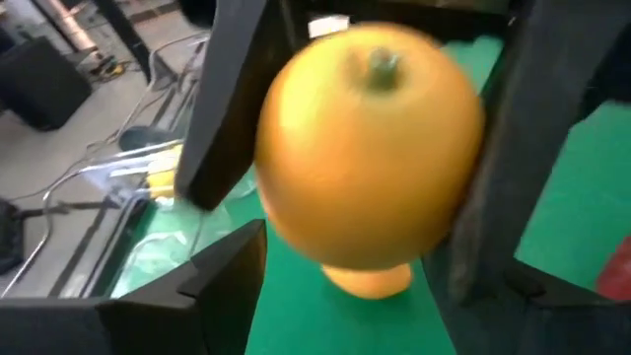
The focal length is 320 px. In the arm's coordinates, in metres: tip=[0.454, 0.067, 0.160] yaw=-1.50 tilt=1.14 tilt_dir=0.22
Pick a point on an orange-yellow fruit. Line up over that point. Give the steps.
Orange-yellow fruit: pixel (367, 146)
Spot straight below the gripper: (347, 235)
Error right in the image ≈ 0.015 m
Error up in the image ≈ -0.019 m, ignoring height (the point only appears above the landing spot because of the viewpoint)
Image right, in the arm's axes = (cos(yaw), sin(yaw)) = (cos(-1.50), sin(-1.50)) = (0.071, -0.997)
Image up, in the arm's axes = (-sin(yaw), cos(yaw)) = (0.997, 0.071)
Move = error right × image right + error up × image up = 0.015 × (0.071, -0.997) + (-0.019) × (0.997, 0.071) = (-0.018, -0.016) m
Target = tip + move = (0.454, 0.067) + (-0.018, -0.016) = (0.436, 0.051) m
Length of the move = √((-0.018)² + (-0.016)²) = 0.024 m
Already lined up (within 0.02 m)? 0.024 ≥ 0.02, so no
